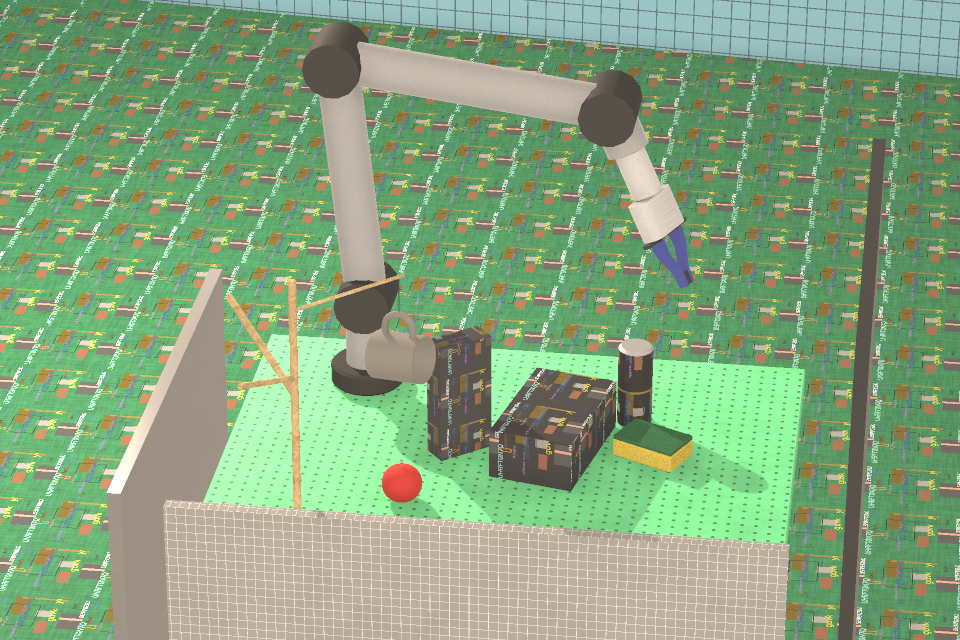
Please give distance of the box located at (460, 394) from the can located at (634, 381). [m] About 0.27 m.
Tell me how far it is between pixel (366, 355) and the sponge located at (652, 445). [m] About 0.55 m.
Where along the depth axis is the can located at (634, 381), counting from the camera? [m] About 5.26 m.
